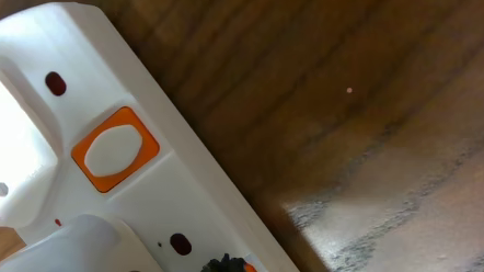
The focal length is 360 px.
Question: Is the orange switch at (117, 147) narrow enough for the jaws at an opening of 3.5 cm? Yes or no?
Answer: yes

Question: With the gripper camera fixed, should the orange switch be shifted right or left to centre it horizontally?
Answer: right

